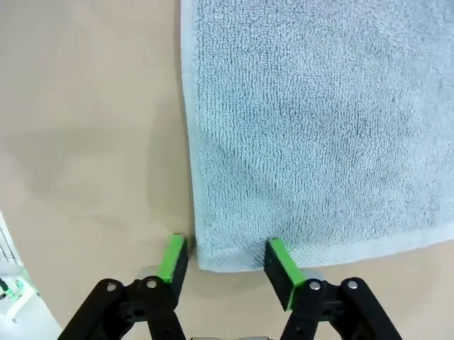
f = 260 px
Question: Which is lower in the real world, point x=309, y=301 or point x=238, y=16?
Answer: point x=238, y=16

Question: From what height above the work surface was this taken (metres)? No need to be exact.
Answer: 0.12

